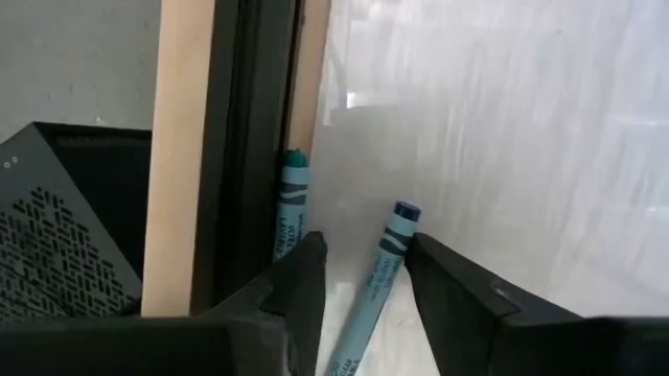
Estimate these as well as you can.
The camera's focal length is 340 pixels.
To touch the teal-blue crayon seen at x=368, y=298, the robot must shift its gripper 0.001 meters to the left, 0.009 meters down and 0.013 meters back.
